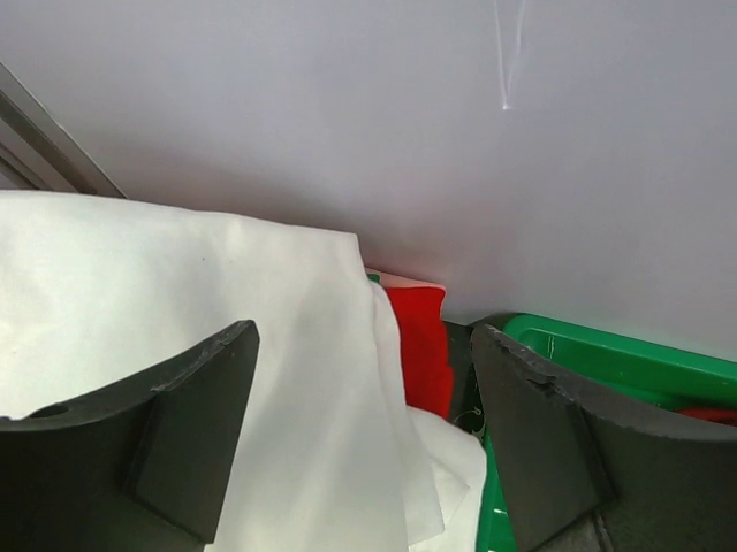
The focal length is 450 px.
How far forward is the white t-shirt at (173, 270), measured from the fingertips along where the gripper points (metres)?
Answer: 0.04 metres
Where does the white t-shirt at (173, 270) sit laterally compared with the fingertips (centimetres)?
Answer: Left 8 centimetres
